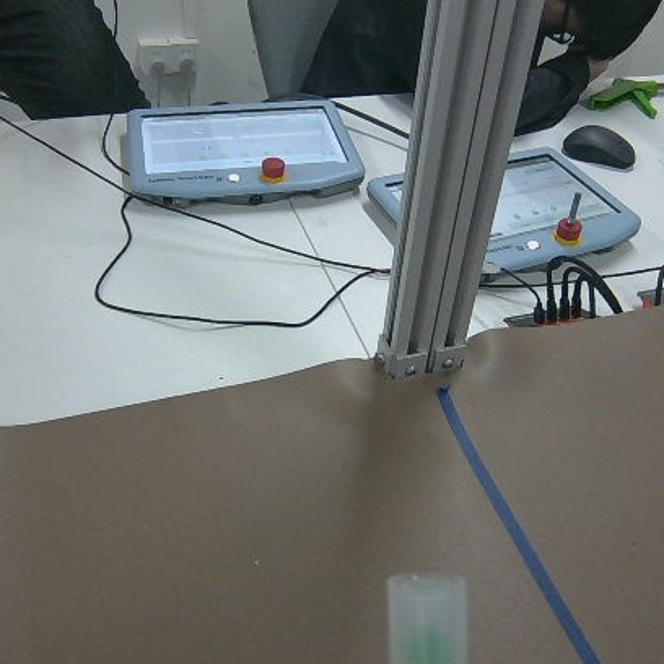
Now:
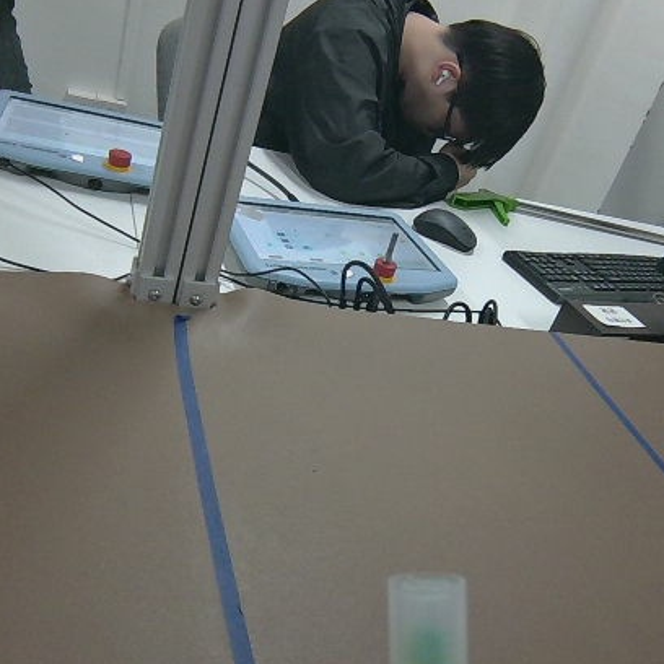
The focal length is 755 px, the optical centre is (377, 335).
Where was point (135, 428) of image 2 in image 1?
[461, 540]
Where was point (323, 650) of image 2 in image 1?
out of view
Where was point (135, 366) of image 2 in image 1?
[428, 462]
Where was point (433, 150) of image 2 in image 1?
[559, 52]
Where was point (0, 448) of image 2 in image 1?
[363, 599]
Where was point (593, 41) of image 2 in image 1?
out of view
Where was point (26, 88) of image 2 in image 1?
[136, 86]
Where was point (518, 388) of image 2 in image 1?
out of view
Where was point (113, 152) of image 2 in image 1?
[265, 163]
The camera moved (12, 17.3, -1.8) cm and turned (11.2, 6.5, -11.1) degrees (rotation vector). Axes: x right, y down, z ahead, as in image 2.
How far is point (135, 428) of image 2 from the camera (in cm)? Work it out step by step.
Match in image 1: (461, 540)
Lens distortion: small
Corrected for the turn = (461, 540) rotated by (-11.2, -6.5, 11.1) degrees = (319, 713)
Parallax in y = 713 − 428 = 285 px
Pixels from centre = 713 − 335 = 378 px
Depth = (focal length × move down − pixels from centre × move ahead) ÷ parallax = (755 × 17.3 − 378 × (-1.8)) ÷ 285 = (13061.5 − (-680.4)) ÷ 285 = 13741.9 ÷ 285 = 48.2 cm
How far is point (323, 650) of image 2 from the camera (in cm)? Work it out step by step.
Match in image 1: out of view, so can't triangulate
Depth ≈ 39.2 cm
